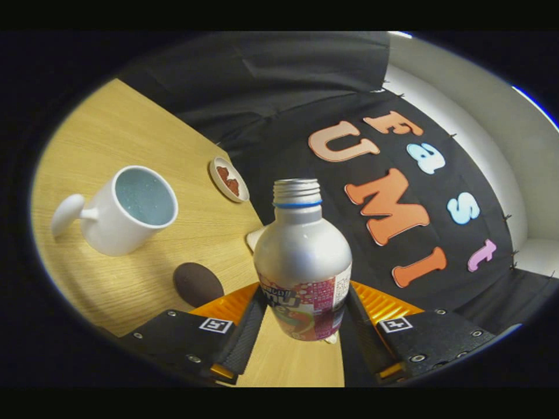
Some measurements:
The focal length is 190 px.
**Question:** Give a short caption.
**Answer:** A gripper holds a silver bottle above a wooden table, with colorful letters on a black cloth.

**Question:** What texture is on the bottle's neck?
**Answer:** Ridged screw threads

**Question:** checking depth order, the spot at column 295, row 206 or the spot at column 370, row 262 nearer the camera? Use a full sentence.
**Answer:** Of the spot at column 370, row 262 and the spot at column 295, row 206, the one nearer the lens is the spot at column 295, row 206.

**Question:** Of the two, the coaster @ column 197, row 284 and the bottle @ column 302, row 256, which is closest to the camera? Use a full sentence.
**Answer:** Weighing the coaster @ column 197, row 284 against the bottle @ column 302, row 256 for camera distance, the nearer is the bottle.

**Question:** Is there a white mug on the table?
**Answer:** Yes, a white mug is on the table.

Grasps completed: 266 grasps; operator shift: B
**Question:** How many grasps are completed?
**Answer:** 266 grasps

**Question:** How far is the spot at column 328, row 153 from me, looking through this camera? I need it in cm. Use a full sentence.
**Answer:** Relative to the camera, the spot at column 328, row 153 sits at a depth of 83.1 cm.

